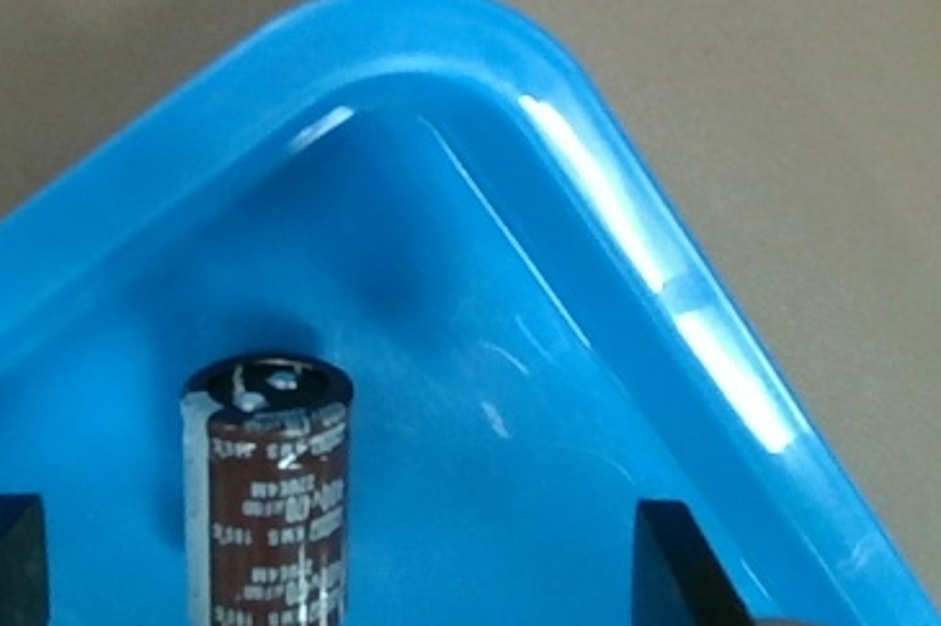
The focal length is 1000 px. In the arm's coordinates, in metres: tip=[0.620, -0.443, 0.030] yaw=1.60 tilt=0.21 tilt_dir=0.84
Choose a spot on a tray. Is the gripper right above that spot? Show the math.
Tray: pixel (601, 194)
Going straight down, the gripper lands at: (335, 525)
Offset right in the picture: about 0.046 m
Offset up in the picture: about 0.058 m
Picture right, in the arm's axes = (cos(yaw), sin(yaw)) = (cos(1.60), sin(1.60)) = (-0.029, 1.000)
Picture up, in the arm's axes = (-sin(yaw), cos(yaw)) = (-1.000, -0.029)
Move = offset right * picture right + offset up * picture up = 0.046 * (-0.029, 1.000) + 0.058 * (-1.000, -0.029) = (-0.059, 0.044) m
New position = tip + move = (0.620, -0.443) + (-0.059, 0.044) = (0.561, -0.399) m
Length of the move = sqrt((-0.059)^2 + 0.044^2) = 0.074 m
Lined up (within 0.02 m)? 0.074 >= 0.02, so no
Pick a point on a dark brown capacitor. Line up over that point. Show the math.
Dark brown capacitor: pixel (269, 506)
Going straight down, the gripper lands at: (335, 525)
Offset right in the picture: about -0.011 m
Offset up in the picture: about 0.006 m
Picture right, in the arm's axes = (cos(yaw), sin(yaw)) = (cos(1.60), sin(1.60)) = (-0.029, 1.000)
Picture up, in the arm's axes = (-sin(yaw), cos(yaw)) = (-1.000, -0.029)
Move = offset right * picture right + offset up * picture up = -0.011 * (-0.029, 1.000) + 0.006 * (-1.000, -0.029) = (-0.006, -0.011) m
New position = tip + move = (0.620, -0.443) + (-0.006, -0.011) = (0.614, -0.454) m
Length of the move = sqrt((-0.006)^2 + (-0.011)^2) = 0.013 m
Lined up before moving (within 0.02 m)? 0.013 < 0.02, so yes
